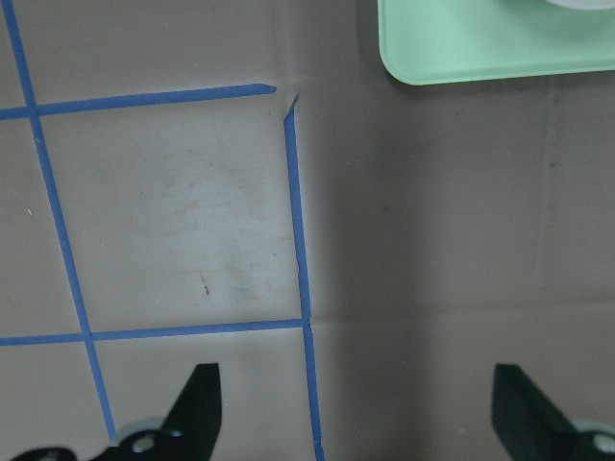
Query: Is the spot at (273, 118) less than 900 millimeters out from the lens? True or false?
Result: True.
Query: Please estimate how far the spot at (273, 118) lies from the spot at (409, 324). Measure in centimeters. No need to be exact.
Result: They're about 25 centimeters apart.
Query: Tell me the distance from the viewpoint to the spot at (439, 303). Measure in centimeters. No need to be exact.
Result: Somewhere near 46 centimeters.
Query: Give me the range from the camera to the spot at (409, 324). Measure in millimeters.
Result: Looks like 466 millimeters.
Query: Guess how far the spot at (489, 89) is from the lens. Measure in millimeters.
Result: The camera is 402 millimeters from the spot at (489, 89).
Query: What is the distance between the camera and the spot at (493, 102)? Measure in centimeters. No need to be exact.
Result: 40 centimeters or so.
